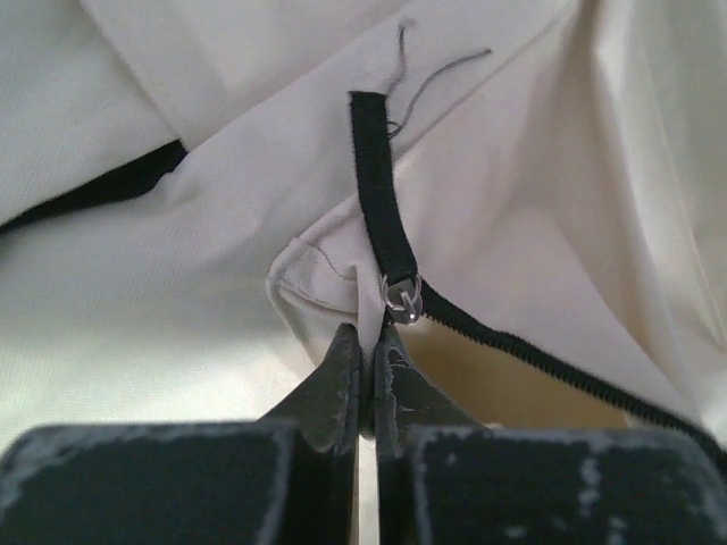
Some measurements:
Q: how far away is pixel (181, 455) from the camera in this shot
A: 33 millimeters
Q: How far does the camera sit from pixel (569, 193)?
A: 200 millimeters
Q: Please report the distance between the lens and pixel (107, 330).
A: 140 millimeters
